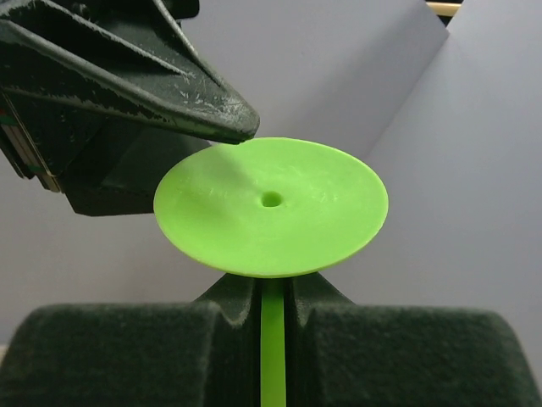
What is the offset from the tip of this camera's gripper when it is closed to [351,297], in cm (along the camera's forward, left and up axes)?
(60.2, -16.9, -18.5)

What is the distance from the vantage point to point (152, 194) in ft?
0.44

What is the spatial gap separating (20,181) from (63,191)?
470 millimetres

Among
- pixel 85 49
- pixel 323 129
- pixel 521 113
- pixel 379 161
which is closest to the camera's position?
pixel 85 49

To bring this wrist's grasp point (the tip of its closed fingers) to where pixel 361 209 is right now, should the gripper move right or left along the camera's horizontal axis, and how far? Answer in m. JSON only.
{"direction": "right", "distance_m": 0.027}

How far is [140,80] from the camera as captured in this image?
0.352ft

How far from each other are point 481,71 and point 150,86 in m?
0.74

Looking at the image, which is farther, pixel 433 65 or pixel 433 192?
pixel 433 65

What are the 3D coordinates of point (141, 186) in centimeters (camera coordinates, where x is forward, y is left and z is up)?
(13.4, 5.5, 0.9)

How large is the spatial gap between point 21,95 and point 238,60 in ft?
1.71

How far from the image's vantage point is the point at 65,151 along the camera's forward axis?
0.13 m

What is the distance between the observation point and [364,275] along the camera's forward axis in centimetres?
73.9

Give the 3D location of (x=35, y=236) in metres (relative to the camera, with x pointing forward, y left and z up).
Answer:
(0.548, 0.403, -0.047)

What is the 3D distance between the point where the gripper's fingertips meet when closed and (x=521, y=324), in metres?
0.56

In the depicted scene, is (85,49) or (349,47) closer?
(85,49)

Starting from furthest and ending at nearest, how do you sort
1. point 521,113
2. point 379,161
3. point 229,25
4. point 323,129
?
point 379,161, point 323,129, point 521,113, point 229,25

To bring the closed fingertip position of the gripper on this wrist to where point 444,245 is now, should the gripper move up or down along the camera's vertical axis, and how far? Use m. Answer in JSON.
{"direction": "down", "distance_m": 0.055}

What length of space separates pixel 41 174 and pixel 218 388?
0.430 ft

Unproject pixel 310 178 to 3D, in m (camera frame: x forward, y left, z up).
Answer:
(0.117, -0.012, 0.010)

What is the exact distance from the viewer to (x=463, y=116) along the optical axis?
25.89 inches

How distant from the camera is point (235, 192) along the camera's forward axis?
111 millimetres

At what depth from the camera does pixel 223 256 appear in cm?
8.8

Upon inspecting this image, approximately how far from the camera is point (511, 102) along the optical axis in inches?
23.54

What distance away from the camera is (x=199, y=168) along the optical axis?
11.9 centimetres

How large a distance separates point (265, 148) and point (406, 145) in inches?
26.89

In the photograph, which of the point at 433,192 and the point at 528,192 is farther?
the point at 433,192

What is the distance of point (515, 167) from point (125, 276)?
0.76m
